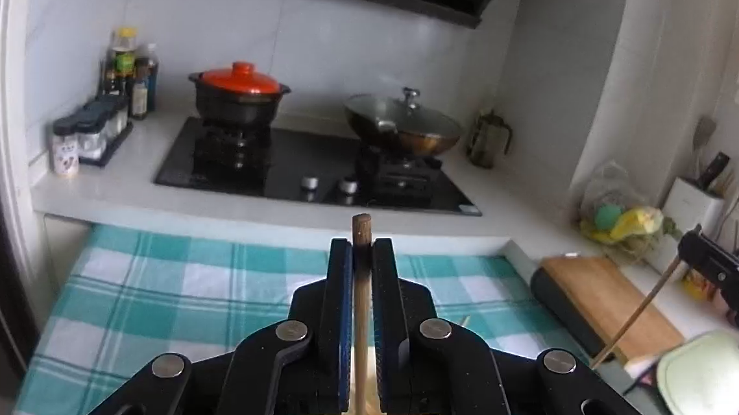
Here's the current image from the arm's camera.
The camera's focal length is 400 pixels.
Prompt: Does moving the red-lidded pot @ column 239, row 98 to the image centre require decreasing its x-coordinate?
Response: no

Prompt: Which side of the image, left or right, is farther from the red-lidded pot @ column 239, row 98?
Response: right

